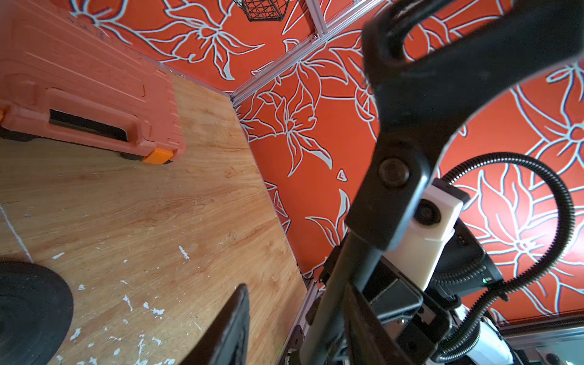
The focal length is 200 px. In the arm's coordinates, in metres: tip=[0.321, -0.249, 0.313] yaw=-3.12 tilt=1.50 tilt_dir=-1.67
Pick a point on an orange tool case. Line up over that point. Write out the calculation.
Orange tool case: at (86, 93)
Where the gripper would land: below the image
Offset right in the image ≈ -0.174 m
Offset up in the image ≈ 0.241 m
Image right, in the arm's axes = (cos(yaw), sin(yaw)) = (cos(-3.12), sin(-3.12)) = (-1.000, -0.022)
Image up, in the arm's axes = (-sin(yaw), cos(yaw)) = (0.022, -1.000)
Move = offset right × image right + offset up × image up = -0.174 × (-1.000, -0.022) + 0.241 × (0.022, -1.000) = (0.179, -0.237) m
New position = tip + move = (0.321, -0.249) + (0.179, -0.237) = (0.500, -0.486) m
Length of the move = √(0.179² + (-0.237)²) = 0.297 m
Lined up before moving (within 0.02 m)? 0.297 ≥ 0.02, so no
